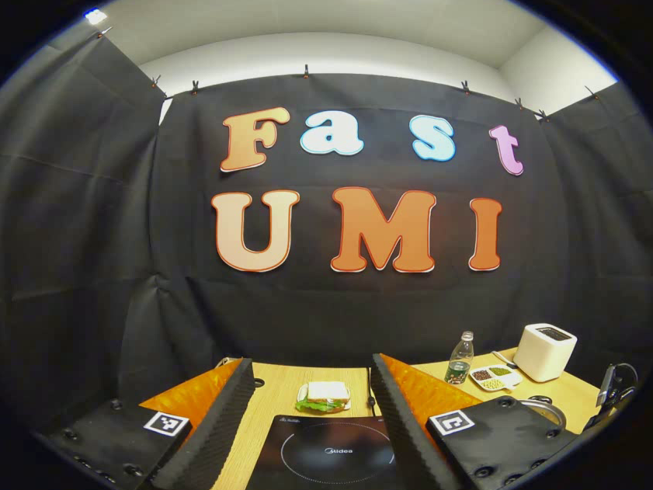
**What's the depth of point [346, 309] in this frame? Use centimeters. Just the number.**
76.5

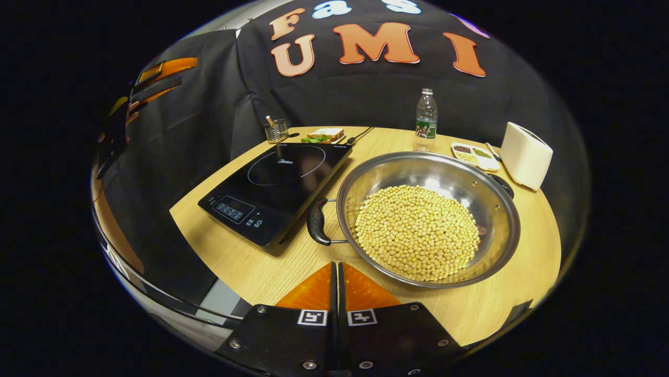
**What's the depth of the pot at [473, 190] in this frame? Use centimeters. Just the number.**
23.1

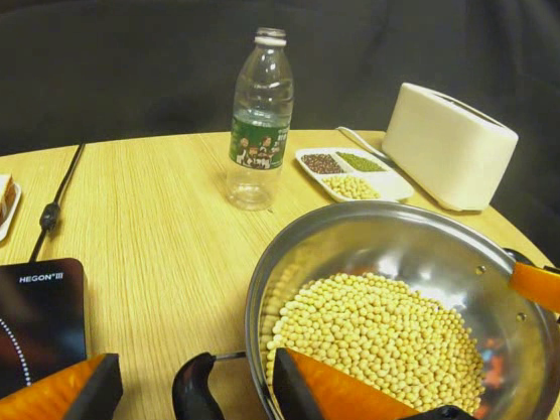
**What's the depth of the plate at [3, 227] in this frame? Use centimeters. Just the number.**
24.0

